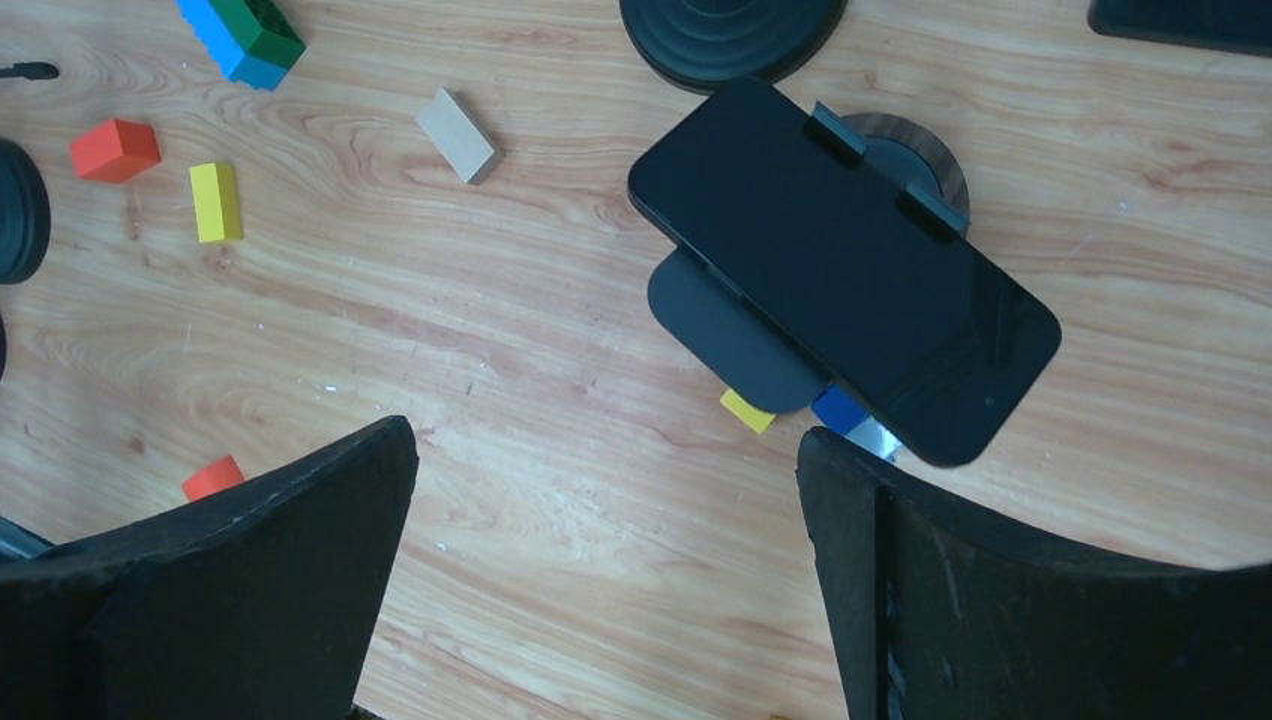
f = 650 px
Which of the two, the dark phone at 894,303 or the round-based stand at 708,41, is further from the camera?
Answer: round-based stand
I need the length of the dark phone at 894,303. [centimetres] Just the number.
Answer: 14.5
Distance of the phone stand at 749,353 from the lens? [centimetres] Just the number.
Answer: 20.9
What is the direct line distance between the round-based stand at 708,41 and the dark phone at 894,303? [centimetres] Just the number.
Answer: 16.7
